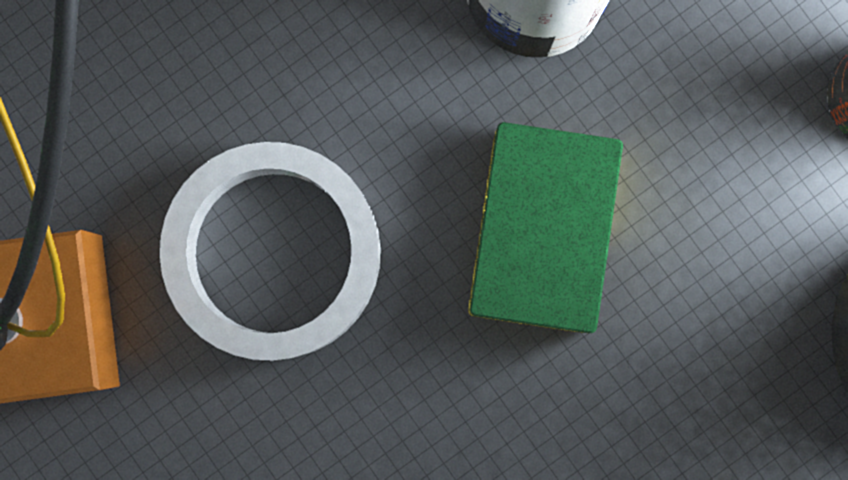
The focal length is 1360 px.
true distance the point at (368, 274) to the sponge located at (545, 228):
8.3 cm
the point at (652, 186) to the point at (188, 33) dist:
23.5 cm
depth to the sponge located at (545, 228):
61.8 cm
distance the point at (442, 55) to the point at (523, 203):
8.8 cm
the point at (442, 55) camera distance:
65.5 cm
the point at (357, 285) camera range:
62.4 cm
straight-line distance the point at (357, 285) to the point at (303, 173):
5.7 cm
